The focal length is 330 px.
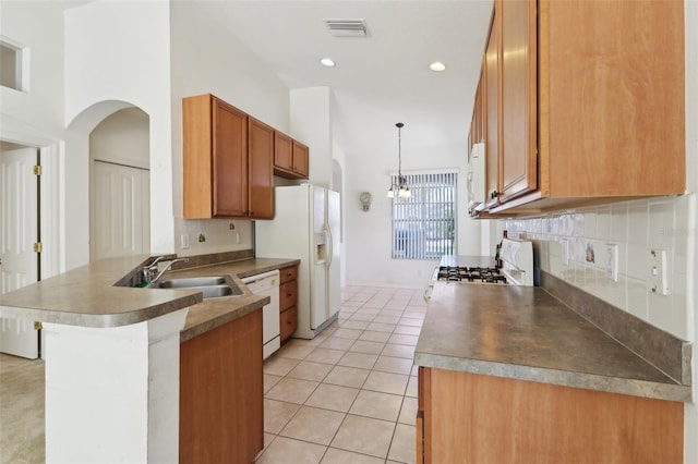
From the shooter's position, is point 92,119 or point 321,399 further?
point 92,119

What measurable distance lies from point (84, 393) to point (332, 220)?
3510 mm

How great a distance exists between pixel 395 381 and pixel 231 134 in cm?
258

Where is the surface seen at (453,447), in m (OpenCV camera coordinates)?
(0.30, 0.62, 0.96)

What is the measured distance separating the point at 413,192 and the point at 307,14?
443 cm

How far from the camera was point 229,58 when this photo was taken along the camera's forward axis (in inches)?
134

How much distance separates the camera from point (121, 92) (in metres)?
2.83

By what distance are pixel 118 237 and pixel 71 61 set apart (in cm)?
175

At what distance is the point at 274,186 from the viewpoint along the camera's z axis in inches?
154

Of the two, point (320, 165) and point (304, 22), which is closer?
point (304, 22)

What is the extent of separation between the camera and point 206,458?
1318mm

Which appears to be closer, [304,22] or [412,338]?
[304,22]

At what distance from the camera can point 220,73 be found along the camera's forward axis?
3.30 metres

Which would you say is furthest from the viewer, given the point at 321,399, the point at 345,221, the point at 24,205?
the point at 345,221

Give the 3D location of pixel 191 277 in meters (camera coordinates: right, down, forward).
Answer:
(-1.17, 0.34, 2.48)

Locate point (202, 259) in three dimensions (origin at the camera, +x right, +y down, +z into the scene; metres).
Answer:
(-1.36, 0.26, 3.09)

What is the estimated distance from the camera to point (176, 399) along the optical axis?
35.9 inches

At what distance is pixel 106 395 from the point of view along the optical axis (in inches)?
32.2

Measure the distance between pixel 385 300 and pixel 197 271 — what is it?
362cm

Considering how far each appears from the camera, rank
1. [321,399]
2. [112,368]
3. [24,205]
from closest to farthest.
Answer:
[112,368] < [321,399] < [24,205]

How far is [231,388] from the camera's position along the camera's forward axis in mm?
1472

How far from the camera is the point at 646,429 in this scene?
0.82 meters

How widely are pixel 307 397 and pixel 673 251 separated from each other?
2328 mm
